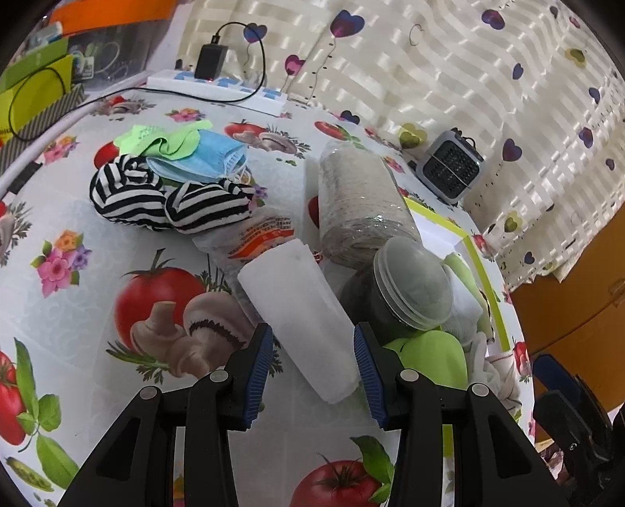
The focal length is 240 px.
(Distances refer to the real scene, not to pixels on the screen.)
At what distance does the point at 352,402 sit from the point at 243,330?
88 millimetres

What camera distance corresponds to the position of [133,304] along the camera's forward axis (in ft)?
0.393

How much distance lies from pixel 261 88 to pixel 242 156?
0.271m

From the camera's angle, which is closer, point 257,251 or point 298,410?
point 298,410

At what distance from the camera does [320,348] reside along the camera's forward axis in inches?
5.26

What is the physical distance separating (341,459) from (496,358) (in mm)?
186

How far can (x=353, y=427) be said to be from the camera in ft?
0.430

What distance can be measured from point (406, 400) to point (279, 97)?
444mm

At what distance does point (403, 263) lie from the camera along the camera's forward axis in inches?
6.00

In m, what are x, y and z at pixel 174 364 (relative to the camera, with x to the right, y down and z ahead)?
(-0.079, 0.062, 0.113)

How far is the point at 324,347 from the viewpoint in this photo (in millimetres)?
134

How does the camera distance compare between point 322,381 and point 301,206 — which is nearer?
point 322,381

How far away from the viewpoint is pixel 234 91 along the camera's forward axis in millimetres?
317

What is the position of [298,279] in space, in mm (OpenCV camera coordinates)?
(-9, 16, 149)

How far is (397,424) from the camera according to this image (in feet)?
0.204

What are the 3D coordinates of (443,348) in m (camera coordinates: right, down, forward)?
(0.078, 0.056, 0.123)

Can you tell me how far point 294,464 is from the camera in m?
0.103

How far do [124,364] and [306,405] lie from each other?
0.114m

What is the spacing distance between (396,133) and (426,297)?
49.9 cm

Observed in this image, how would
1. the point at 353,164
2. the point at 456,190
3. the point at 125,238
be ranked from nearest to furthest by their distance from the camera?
the point at 125,238, the point at 353,164, the point at 456,190

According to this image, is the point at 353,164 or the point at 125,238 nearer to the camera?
the point at 125,238

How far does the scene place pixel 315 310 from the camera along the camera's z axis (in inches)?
5.61

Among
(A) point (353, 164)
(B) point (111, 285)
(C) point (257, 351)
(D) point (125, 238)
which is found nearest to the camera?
(C) point (257, 351)
